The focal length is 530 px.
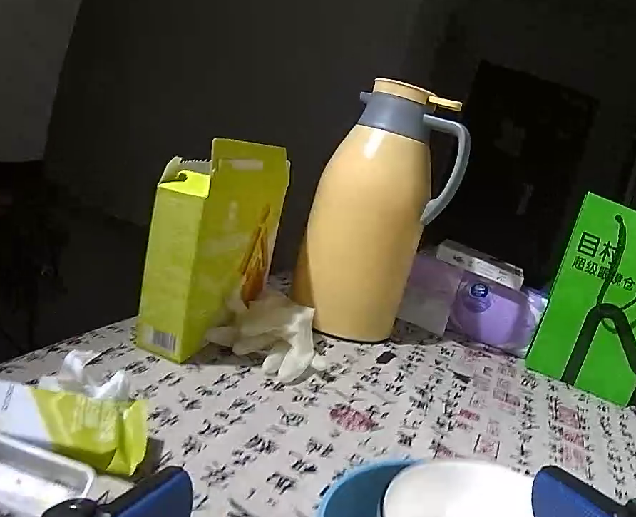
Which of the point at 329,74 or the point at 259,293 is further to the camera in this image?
the point at 329,74

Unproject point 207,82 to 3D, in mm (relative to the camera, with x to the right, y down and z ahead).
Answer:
(-690, -1106, 3156)

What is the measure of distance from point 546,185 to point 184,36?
9.873 feet

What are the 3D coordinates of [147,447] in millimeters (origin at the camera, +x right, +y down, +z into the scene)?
(-121, 127, 341)

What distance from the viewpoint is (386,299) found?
25.47 inches

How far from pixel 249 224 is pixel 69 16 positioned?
2527 millimetres

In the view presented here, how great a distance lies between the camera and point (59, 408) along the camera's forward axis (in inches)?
12.04

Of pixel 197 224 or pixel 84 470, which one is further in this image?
pixel 197 224

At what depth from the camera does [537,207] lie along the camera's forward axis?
417.6 cm

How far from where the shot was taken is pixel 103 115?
2847mm

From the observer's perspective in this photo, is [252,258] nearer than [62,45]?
Yes

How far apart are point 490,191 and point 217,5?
264.2 cm

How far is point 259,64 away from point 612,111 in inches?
97.81

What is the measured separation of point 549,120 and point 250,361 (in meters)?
4.24

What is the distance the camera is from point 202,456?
0.35 m

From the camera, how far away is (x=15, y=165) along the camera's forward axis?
2.32 meters

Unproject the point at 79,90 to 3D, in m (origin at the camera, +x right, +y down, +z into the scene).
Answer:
(-1.305, -0.955, 2.623)

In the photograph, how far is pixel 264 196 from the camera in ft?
1.89

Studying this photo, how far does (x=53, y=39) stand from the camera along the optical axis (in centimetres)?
233.8

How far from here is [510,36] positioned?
3552 mm

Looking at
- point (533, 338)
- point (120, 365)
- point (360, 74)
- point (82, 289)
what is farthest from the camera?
point (360, 74)

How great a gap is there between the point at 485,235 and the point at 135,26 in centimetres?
315.8

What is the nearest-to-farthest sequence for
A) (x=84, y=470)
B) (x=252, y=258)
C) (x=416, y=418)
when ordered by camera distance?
(x=84, y=470) < (x=416, y=418) < (x=252, y=258)
